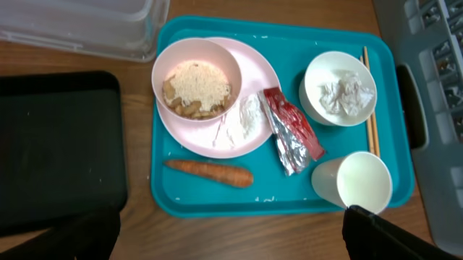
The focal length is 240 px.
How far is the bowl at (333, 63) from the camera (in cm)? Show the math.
Physical span ~ 11.6 cm
Edge pixels: (337, 51), (337, 125)
Span in the image = 125 - 51 = 74 px
Depth = focal length * physical span / span in the image = 240 * 11.6 / 74 = 37.6 cm
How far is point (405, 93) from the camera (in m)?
0.414
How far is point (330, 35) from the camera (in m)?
0.413
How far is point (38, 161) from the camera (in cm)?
30.5
